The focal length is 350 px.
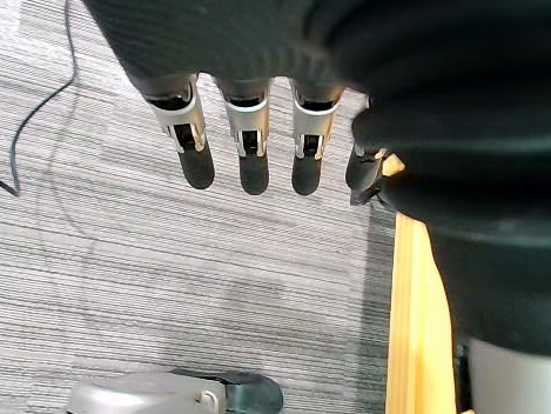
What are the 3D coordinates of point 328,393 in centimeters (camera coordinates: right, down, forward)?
(8.6, 30.4, 55.2)

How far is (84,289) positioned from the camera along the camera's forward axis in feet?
1.79

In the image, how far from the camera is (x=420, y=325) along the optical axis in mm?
424

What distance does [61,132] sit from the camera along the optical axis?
626 mm

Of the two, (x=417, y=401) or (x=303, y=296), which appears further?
(x=303, y=296)

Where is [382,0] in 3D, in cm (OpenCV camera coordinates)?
(1.6, -3.0, 5.5)

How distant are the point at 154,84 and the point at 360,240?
601mm

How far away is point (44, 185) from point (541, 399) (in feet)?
2.22

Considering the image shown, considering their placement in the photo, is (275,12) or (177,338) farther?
(177,338)

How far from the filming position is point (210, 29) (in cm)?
7.7

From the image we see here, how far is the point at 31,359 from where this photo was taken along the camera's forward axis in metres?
0.50

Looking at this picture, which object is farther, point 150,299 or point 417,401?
point 150,299

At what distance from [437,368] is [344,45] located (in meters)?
0.44

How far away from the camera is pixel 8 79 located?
63.9 cm

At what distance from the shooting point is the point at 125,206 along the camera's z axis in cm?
59.8

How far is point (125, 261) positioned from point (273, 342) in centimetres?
26.9

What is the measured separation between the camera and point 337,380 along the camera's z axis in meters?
0.56

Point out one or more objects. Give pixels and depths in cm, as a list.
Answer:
- grey carpet (79, 259): 55.9 cm
